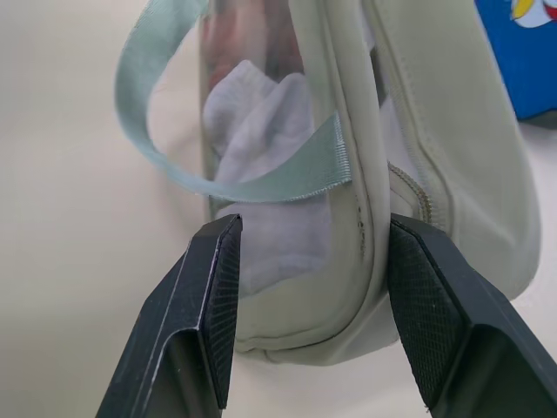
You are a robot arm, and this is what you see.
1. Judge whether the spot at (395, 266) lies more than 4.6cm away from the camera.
Yes
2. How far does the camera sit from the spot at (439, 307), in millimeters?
Approximately 64mm.
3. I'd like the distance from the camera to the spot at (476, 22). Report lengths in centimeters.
Maybe 12cm.
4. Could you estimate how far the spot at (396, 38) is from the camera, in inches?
4in, roughly.
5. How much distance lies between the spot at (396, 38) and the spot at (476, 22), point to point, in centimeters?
It's about 3cm.
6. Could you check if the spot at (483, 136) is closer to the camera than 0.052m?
No
